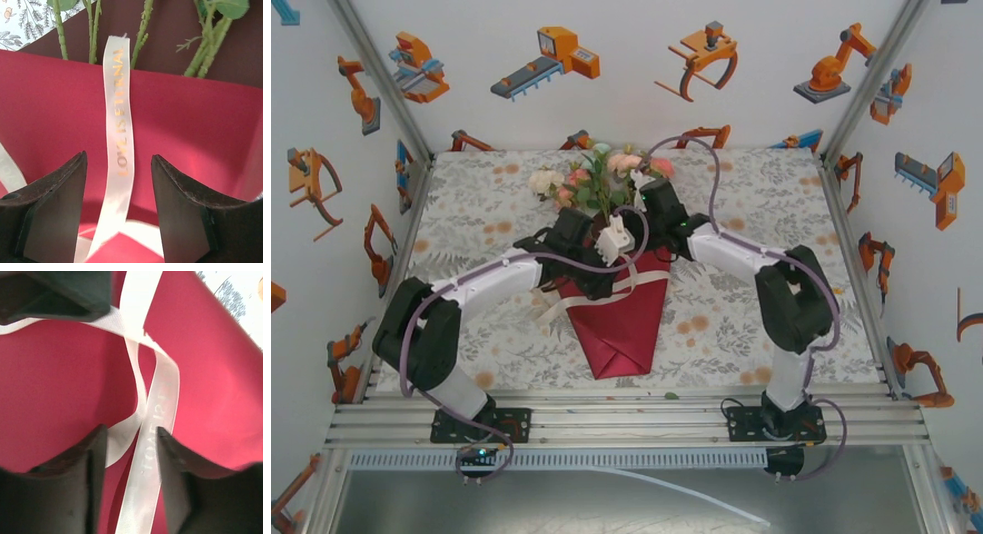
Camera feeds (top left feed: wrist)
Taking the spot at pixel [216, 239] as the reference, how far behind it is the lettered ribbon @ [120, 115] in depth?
The range offset of the lettered ribbon @ [120, 115] beyond the spot at pixel [216, 239] is 12.6 cm.
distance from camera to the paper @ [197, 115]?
The distance from the camera to the paper @ [197, 115] is 16.4 cm.
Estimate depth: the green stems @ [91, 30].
The distance from the camera to the green stems @ [91, 30] comes out to 22.3 cm.
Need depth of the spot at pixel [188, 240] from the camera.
The spot at pixel [188, 240] sits 6.9 cm from the camera.
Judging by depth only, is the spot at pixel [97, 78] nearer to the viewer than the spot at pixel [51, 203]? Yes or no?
No.
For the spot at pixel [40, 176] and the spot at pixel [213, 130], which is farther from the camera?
Depth comparison of the spot at pixel [40, 176] and the spot at pixel [213, 130]: the farther is the spot at pixel [40, 176].
